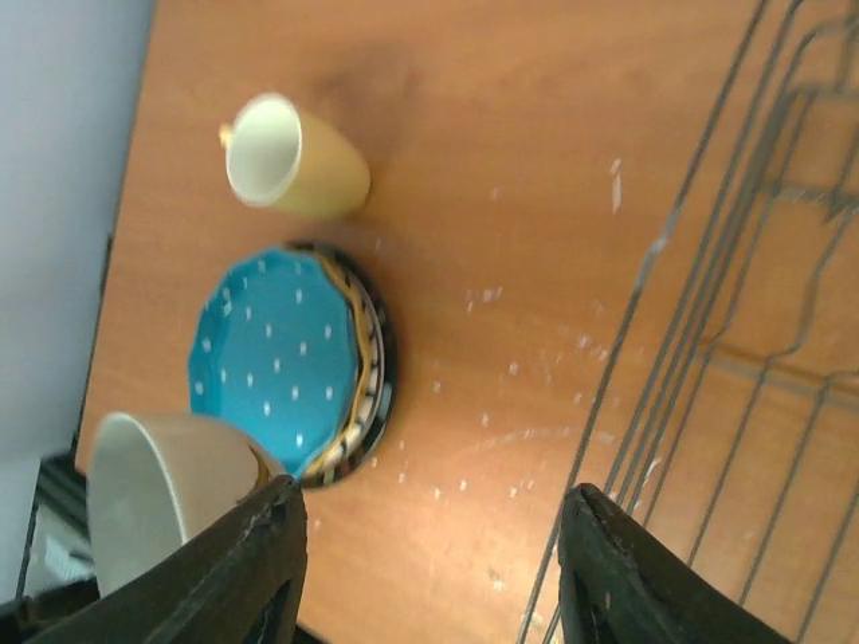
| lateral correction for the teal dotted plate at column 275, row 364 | left |
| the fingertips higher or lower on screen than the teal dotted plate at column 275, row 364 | lower |
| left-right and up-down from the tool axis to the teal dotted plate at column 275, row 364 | 137 millimetres left / 169 millimetres down |
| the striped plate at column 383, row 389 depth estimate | 423 millimetres |
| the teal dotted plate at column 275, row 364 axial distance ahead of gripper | 309 millimetres |
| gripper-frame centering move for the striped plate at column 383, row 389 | 42 millimetres left / 173 millimetres down |
